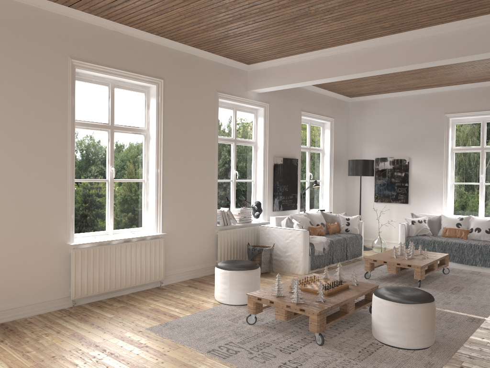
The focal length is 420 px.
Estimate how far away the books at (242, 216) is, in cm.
661.9
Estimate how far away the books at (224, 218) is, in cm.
625.5
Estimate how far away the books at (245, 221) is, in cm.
661.9
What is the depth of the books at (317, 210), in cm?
828.9
